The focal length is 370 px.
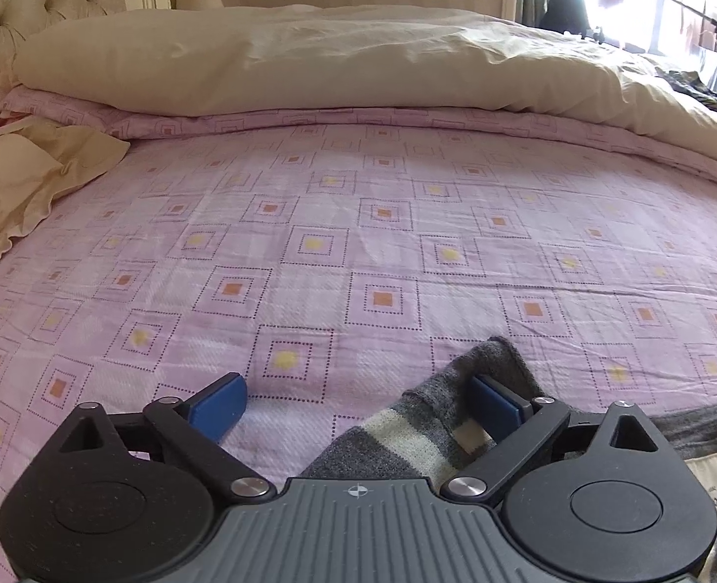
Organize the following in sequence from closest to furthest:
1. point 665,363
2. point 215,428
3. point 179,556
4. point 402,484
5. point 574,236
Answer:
point 179,556, point 402,484, point 215,428, point 665,363, point 574,236

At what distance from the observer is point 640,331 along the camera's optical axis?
0.161 m

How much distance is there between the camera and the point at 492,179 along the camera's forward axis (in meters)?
0.281

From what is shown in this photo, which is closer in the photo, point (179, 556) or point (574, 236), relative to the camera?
point (179, 556)

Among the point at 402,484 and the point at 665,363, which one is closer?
the point at 402,484

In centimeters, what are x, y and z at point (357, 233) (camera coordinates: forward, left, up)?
(22.2, 0.1, 3.5)

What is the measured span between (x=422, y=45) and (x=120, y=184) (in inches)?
14.02

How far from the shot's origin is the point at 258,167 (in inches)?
11.62

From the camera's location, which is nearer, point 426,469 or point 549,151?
point 426,469

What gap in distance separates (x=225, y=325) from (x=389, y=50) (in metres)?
0.340

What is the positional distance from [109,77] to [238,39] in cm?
17.4

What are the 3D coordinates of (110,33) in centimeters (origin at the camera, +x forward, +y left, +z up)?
(32.1, 33.8, 35.4)

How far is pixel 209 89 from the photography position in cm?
34.6

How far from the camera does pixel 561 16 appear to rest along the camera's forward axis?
128.2 centimetres

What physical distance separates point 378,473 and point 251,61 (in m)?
0.407

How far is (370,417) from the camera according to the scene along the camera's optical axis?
0.409ft

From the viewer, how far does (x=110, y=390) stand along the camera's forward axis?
5.43 inches

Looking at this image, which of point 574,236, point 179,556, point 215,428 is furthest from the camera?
point 574,236

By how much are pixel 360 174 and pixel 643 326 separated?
0.228 m

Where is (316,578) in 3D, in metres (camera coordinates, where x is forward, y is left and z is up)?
(0.040, 0.006, -0.040)

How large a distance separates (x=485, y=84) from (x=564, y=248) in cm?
23.6

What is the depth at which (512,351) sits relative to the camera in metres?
0.134

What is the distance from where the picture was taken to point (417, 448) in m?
0.114
